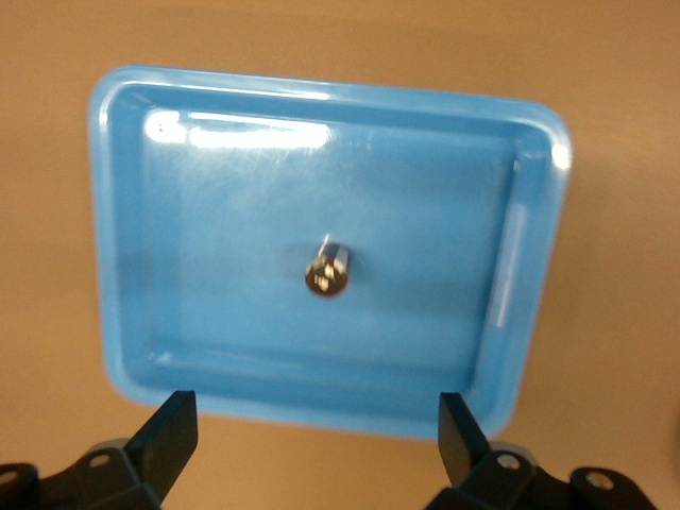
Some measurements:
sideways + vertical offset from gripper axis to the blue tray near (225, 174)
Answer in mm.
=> 78 to the left / 113 up
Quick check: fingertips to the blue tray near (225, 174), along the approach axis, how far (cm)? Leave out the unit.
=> 15.6
